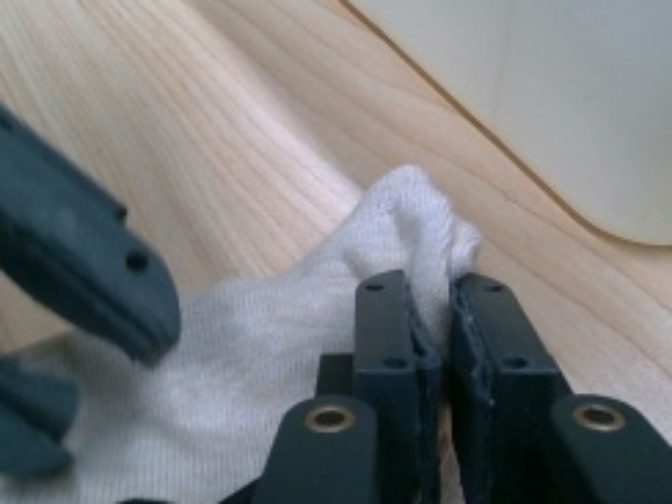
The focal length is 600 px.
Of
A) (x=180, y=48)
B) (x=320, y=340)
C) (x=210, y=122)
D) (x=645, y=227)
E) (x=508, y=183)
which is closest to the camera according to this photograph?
(x=320, y=340)

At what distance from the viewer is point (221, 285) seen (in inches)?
4.49

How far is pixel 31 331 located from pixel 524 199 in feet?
0.400

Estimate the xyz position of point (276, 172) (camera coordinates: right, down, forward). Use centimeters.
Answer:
(-1.5, -2.1, 16.2)

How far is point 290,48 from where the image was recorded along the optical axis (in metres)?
0.192

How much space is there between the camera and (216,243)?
0.491ft

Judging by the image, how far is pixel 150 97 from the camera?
183mm

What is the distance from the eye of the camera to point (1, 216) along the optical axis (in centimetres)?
7.9

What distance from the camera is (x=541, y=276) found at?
138 millimetres

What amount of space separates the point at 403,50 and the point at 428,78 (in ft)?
0.038

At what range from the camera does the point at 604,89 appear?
4.52 inches

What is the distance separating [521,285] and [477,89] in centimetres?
5.4

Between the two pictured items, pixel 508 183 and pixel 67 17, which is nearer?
pixel 508 183

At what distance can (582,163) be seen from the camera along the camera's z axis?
0.435 feet

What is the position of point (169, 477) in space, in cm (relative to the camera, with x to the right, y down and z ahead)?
(-2.7, 3.7, 9.7)

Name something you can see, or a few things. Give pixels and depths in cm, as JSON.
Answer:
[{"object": "cloth", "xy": [252, 351], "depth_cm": 10.1}]

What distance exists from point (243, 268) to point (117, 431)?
5.2 centimetres

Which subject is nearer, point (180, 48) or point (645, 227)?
point (645, 227)
